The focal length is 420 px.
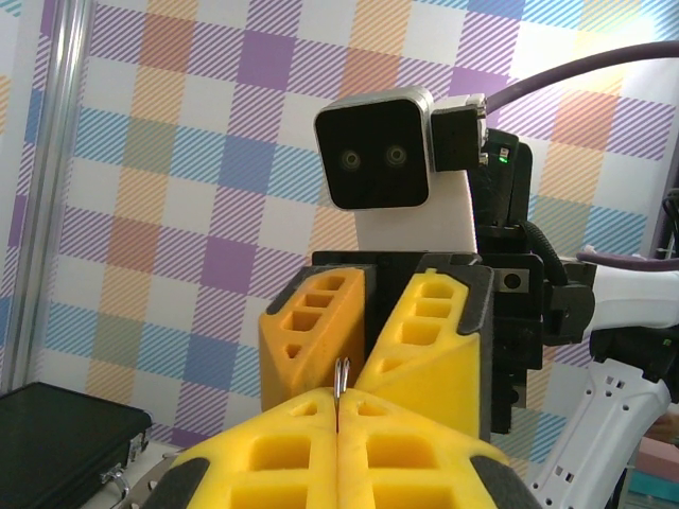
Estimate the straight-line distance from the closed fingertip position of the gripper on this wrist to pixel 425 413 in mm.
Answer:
21

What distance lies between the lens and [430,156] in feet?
0.519

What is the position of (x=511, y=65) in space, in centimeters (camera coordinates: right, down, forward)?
(29.0, -31.1, 67.2)

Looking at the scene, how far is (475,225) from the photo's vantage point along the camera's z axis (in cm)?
22.4

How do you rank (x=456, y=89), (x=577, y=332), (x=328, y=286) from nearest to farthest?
1. (x=328, y=286)
2. (x=577, y=332)
3. (x=456, y=89)

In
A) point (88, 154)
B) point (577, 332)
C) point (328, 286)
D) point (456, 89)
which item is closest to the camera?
point (328, 286)

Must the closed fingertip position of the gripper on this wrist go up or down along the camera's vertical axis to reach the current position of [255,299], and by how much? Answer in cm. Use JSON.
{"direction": "down", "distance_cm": 4.1}

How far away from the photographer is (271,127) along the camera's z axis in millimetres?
704

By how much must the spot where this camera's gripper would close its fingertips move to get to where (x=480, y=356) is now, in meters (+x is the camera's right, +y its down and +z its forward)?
(0.036, -0.010, 0.012)

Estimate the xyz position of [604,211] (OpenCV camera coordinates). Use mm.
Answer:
(443, -73, 675)

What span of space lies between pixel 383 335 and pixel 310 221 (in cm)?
60.6

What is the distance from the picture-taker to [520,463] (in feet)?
2.314

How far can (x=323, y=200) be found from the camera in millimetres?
706

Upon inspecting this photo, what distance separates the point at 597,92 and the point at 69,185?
2.992 ft

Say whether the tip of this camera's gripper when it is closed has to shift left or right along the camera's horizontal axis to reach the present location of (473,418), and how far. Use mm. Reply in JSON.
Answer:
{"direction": "right", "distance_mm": 34}

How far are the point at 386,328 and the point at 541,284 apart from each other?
89mm

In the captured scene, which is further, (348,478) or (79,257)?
(79,257)

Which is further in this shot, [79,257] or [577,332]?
[79,257]

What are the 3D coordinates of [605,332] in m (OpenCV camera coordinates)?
(0.271, 0.076, 0.412)

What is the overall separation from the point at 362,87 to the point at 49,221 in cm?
58.7

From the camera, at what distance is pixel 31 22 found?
65.5 centimetres

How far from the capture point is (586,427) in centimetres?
39.6

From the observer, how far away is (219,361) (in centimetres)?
73.5

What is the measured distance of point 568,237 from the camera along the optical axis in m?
0.680

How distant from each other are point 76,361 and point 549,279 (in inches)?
31.60

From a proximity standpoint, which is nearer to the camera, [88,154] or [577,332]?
[577,332]

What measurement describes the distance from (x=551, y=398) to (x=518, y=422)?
69 millimetres
